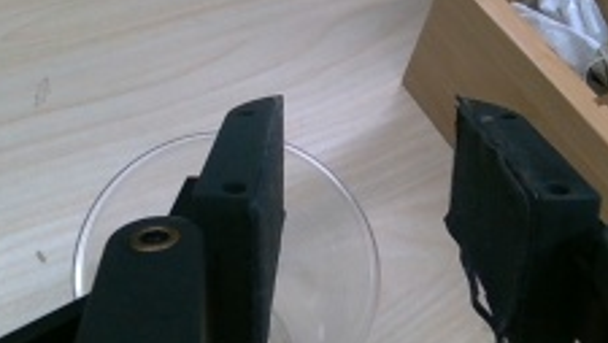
Judging by eye, the cup at pixel (317, 252) is 24.5 cm from the camera.
The straight-line distance between the cup at pixel (317, 252) and point (14, 309) is 11.5 cm.
Of point (433, 33) and point (14, 309), the camera is farther from point (433, 33).
From the viewpoint of this photo, point (479, 1) is 22.7 cm away.
Relative to point (112, 295), point (436, 203) is further back by 20.0 cm.
When point (182, 252) and point (87, 20) are compared by distance to the camera, the closer is point (182, 252).
